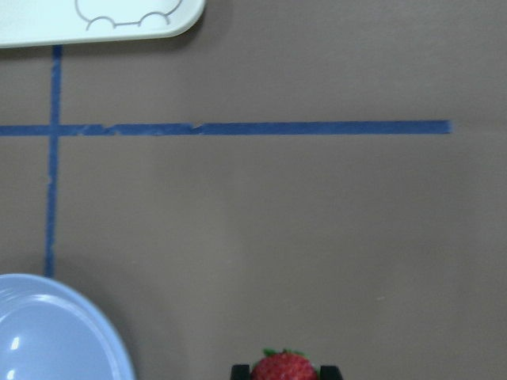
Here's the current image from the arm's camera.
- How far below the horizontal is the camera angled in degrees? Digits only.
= 78
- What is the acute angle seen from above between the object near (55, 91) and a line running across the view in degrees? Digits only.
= 89
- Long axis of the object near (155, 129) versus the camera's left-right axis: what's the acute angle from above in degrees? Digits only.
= 2
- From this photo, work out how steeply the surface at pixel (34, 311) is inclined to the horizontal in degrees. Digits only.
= 4
